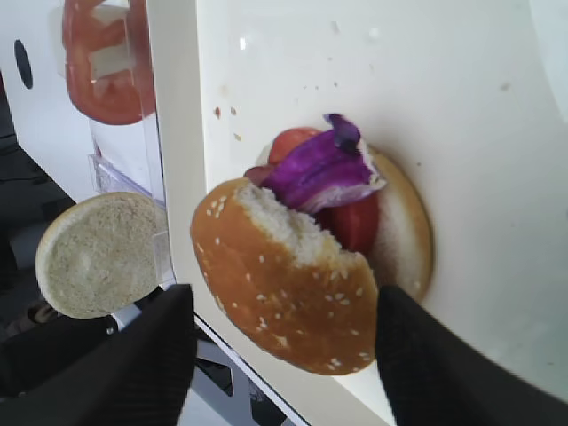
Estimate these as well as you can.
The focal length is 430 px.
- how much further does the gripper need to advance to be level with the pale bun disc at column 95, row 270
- approximately 158 millimeters
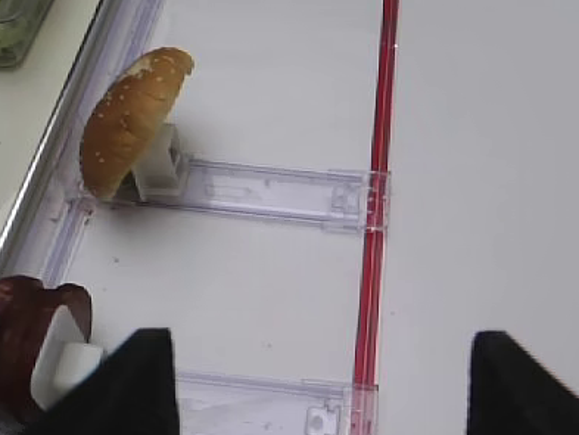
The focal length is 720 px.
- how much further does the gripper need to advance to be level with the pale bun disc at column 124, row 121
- approximately 229 millimeters
